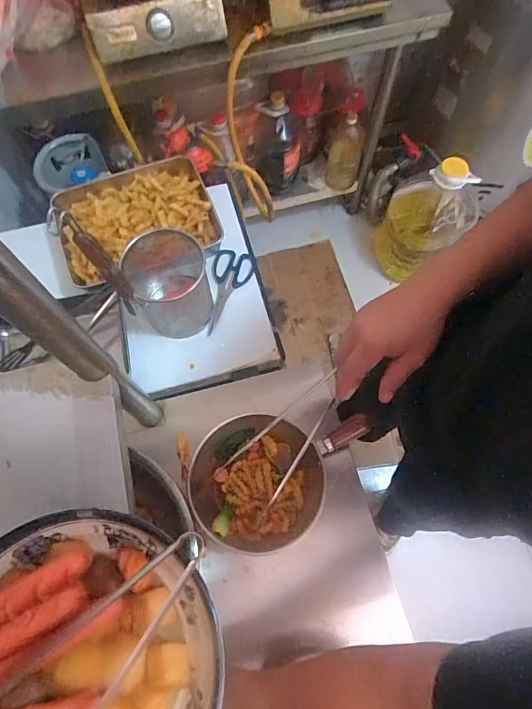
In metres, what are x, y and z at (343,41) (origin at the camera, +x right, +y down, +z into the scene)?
(0.184, -0.744, 1.005)

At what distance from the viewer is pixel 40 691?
286 millimetres

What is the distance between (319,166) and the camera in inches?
61.66

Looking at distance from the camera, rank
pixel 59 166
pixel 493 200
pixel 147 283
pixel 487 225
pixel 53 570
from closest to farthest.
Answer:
pixel 53 570 → pixel 487 225 → pixel 147 283 → pixel 59 166 → pixel 493 200

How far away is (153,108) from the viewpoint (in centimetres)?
116.8

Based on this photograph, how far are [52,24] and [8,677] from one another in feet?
3.60

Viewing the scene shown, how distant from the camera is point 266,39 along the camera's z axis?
95.9cm

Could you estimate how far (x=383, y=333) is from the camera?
442 mm

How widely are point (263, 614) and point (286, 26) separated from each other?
4.050 feet

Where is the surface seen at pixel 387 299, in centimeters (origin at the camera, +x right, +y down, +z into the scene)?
(13.3, -5.9, 46.0)

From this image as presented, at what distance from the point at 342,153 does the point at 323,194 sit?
0.708 ft

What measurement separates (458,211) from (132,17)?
3.310 feet

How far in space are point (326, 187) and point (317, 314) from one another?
471mm

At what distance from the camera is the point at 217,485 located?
2.078 feet

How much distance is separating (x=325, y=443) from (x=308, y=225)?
1276 mm

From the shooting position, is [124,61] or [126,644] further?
[124,61]

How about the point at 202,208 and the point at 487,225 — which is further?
the point at 202,208

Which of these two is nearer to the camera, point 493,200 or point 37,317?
point 37,317

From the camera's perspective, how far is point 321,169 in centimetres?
156.5

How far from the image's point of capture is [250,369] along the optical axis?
32.13 inches

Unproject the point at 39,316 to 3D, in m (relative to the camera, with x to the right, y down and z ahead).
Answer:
(-0.174, -0.029, 0.324)

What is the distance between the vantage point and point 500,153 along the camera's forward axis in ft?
4.39

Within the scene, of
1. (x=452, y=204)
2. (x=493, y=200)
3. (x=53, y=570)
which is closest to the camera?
(x=53, y=570)
